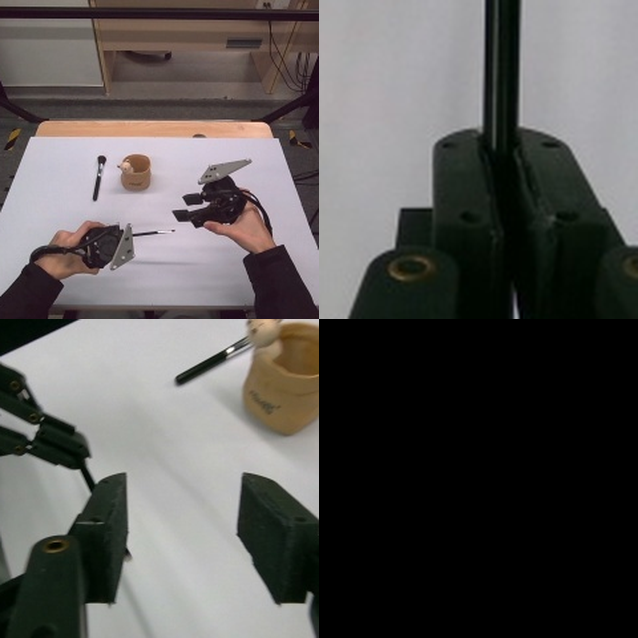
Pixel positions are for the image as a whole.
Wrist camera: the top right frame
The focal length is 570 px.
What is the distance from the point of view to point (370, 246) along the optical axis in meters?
0.227

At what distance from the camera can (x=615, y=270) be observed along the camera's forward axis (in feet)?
0.239

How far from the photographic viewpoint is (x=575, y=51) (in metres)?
0.194

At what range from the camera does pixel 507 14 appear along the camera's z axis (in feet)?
0.297

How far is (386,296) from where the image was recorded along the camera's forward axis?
67 millimetres

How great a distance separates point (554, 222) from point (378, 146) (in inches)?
6.44

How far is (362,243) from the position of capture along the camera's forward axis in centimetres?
23.0

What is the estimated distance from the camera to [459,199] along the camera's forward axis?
0.085 meters

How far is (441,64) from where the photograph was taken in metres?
0.222

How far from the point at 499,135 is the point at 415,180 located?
0.127 metres

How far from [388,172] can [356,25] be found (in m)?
0.070

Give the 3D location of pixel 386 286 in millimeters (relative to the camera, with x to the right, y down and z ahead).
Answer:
(-11, 15, 68)

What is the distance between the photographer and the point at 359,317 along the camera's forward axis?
6.3 cm

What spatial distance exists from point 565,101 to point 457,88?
0.044 meters

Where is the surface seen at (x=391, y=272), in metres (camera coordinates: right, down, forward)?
(-0.011, 0.014, 0.071)

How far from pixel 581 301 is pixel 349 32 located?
20.0 cm

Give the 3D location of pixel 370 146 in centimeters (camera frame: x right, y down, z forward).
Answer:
(-4.5, -0.6, 23.5)
